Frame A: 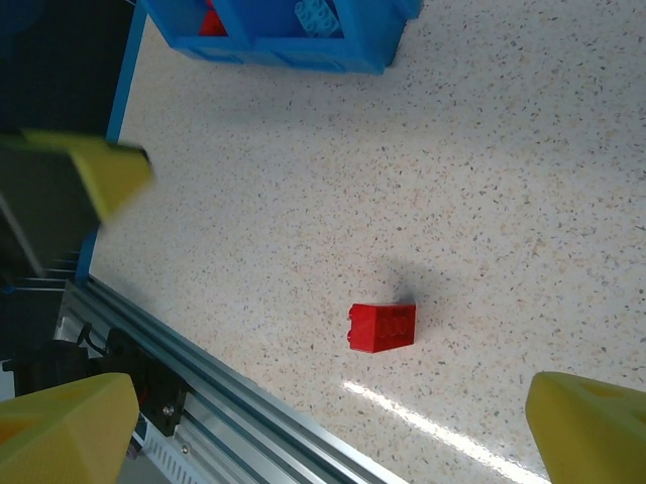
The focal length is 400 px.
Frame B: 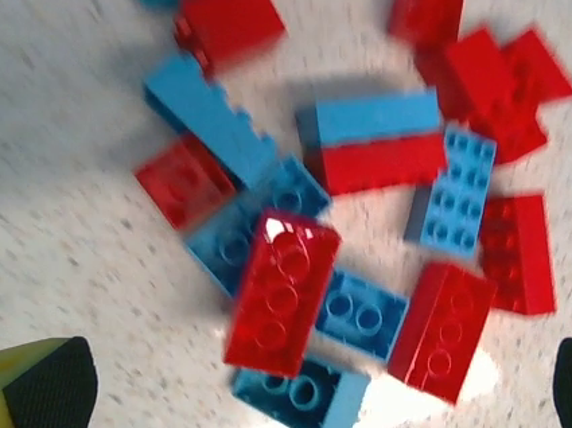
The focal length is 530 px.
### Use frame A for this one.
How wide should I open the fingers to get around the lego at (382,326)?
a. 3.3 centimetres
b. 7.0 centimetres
a

